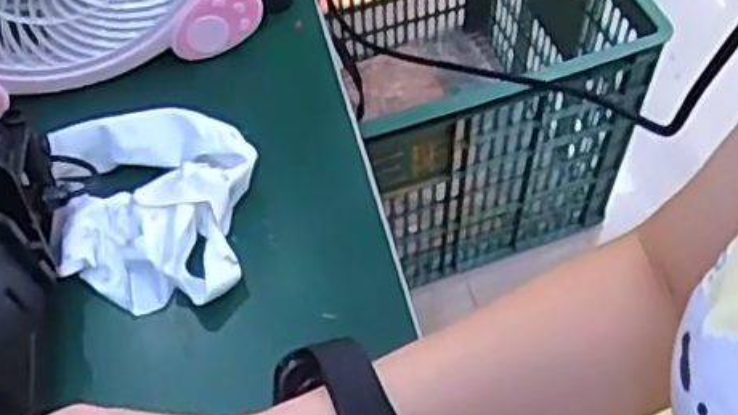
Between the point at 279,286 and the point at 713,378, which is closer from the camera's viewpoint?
the point at 713,378

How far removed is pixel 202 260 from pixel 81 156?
94 millimetres

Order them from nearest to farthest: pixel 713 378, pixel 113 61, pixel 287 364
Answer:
pixel 713 378 < pixel 287 364 < pixel 113 61

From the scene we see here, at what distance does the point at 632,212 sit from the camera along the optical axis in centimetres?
128.7

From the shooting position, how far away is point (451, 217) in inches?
46.58

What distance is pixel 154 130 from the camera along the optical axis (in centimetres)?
53.8

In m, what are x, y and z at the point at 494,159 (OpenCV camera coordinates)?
(0.151, -0.059, 1.099)

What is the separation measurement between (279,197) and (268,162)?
2.4 centimetres

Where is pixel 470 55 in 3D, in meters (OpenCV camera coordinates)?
(0.164, -0.247, 1.464)

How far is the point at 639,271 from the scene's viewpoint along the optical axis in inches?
16.55

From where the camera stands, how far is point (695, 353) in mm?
301

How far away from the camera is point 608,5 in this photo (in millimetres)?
1092

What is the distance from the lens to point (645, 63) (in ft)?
3.390

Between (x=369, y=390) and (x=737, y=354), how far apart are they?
15.7 cm

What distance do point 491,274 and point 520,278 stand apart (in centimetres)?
4.4

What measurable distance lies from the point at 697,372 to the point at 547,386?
0.367ft

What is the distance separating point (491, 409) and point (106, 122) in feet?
0.923

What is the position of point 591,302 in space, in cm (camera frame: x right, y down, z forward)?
(10.0, 4.2, 41.9)

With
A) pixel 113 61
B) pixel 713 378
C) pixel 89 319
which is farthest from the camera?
pixel 113 61

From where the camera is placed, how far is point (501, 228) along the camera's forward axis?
1271mm

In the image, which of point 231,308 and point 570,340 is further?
point 231,308

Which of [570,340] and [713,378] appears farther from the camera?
[570,340]

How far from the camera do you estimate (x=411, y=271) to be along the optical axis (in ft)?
4.232
